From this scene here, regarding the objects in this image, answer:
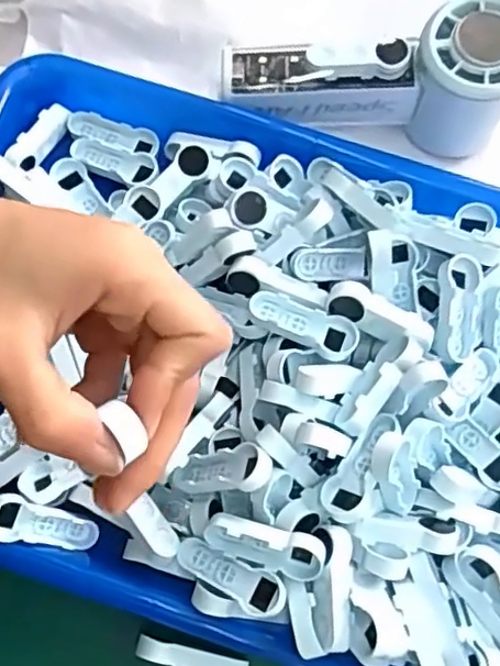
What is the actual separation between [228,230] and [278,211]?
28 mm

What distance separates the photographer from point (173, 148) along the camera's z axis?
1.164 feet

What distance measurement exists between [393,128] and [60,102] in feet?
0.593

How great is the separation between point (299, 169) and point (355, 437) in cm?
14.2

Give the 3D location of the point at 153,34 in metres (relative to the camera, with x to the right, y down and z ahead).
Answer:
(-0.056, -0.164, 0.375)

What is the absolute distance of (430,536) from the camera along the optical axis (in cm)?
27.6

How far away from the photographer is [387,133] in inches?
14.92

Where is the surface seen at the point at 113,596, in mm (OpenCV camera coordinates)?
(-59, 114, 268)

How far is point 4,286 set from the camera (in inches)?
7.33

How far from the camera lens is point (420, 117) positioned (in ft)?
1.188

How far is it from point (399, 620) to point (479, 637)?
0.037m

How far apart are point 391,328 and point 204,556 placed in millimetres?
130

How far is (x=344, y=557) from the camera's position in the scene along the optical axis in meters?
0.270

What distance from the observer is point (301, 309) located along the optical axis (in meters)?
0.299

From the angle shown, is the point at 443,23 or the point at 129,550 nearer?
the point at 129,550

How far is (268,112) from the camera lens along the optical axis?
13.92 inches

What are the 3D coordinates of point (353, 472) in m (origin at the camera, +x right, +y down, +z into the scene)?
(0.043, 0.061, 0.279)

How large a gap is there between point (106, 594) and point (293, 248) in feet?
0.577

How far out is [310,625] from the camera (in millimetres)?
257
